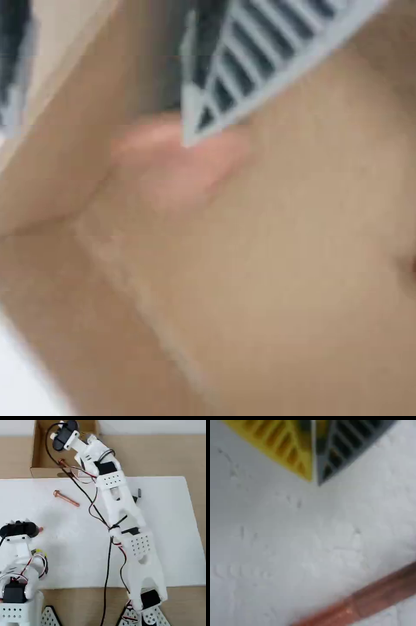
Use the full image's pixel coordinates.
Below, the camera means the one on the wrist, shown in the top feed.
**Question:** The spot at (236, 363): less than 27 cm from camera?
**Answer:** Yes.

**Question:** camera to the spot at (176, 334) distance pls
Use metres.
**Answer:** About 0.171 m.

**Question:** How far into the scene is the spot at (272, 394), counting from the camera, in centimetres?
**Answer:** Estimated at 15.9 cm.

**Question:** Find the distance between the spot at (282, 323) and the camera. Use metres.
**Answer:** Roughly 0.152 m from the viewpoint.

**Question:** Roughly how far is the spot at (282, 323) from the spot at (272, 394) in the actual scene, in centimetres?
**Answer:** Roughly 3.1 cm in a straight line.

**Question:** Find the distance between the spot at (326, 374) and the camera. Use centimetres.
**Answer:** Roughly 14.9 cm from the viewpoint.

